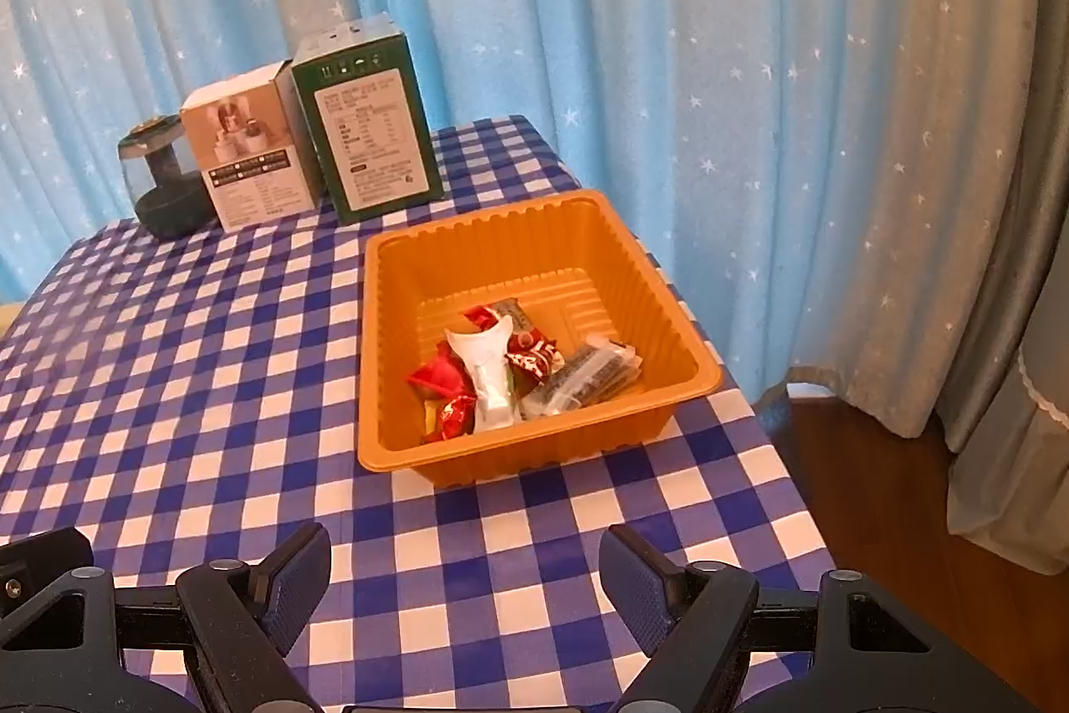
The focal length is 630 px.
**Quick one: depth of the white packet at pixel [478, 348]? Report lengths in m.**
0.445 m

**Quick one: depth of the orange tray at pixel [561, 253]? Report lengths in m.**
0.554 m

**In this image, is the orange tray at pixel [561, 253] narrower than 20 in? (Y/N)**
Y

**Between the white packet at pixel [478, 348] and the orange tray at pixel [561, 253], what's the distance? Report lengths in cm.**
16.2 cm

